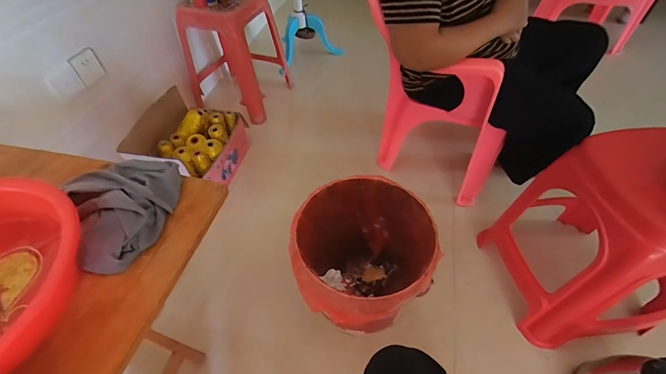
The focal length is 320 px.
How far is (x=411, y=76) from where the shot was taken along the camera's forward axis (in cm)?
92.5

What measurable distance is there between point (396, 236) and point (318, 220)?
22.8cm

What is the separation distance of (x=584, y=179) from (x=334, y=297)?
1.836 feet

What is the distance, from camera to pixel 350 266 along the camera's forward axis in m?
0.93

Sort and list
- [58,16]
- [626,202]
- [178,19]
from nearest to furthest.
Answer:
1. [626,202]
2. [58,16]
3. [178,19]

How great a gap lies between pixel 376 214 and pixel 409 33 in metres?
0.46

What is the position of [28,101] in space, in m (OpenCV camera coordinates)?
(-0.781, -0.219, 0.812)

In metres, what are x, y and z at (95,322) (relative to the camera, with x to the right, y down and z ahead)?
(-0.265, 0.151, 0.353)

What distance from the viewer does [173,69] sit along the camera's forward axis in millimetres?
1275

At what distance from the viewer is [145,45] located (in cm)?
113.0

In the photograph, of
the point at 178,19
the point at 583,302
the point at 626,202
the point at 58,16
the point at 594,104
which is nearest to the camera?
the point at 626,202

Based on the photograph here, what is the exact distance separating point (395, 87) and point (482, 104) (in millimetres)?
282

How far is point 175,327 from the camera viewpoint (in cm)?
83.0

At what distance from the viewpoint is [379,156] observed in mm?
1207

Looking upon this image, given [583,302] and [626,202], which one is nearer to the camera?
[626,202]

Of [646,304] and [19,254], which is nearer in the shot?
[19,254]

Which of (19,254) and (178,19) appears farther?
(178,19)

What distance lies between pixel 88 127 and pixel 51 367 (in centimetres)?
89.8

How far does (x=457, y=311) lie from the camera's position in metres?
0.86

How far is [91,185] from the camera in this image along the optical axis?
0.43m

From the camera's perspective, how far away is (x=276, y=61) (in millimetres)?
1484

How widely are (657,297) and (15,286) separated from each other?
129.4 centimetres

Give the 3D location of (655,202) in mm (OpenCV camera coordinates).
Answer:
(551, 27, 541)
